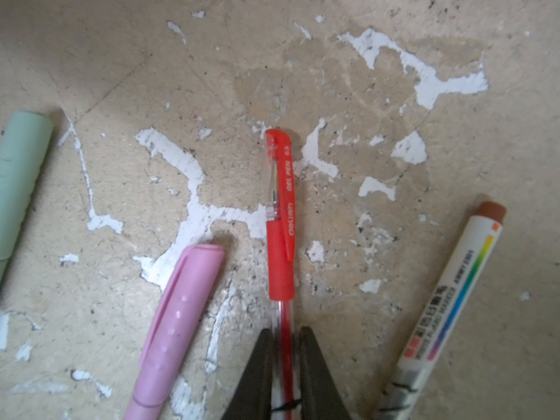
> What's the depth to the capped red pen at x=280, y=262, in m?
Approx. 0.092 m
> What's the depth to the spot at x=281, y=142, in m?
Approx. 0.098 m
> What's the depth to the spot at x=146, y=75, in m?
Approx. 0.109 m
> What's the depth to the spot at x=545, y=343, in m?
Approx. 0.096 m
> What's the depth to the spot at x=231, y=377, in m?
Approx. 0.097 m
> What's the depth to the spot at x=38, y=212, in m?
Approx. 0.104 m
